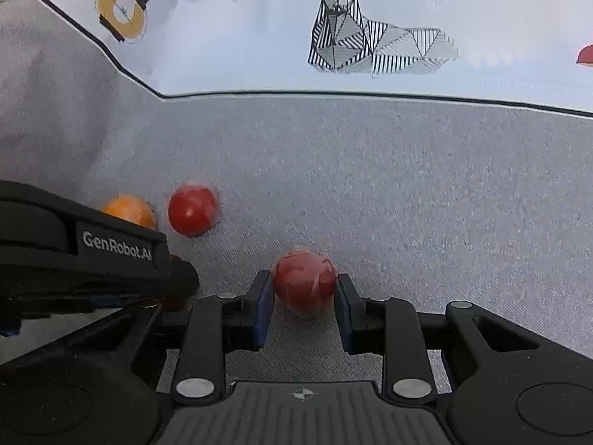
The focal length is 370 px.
Let's figure out how wide the red tomato @ (194, 208) is. Answer in mm.
=> Approx. 31 millimetres
So how far away from us is the red tomato @ (194, 208) in this picture in mm?
=> Approx. 208 millimetres
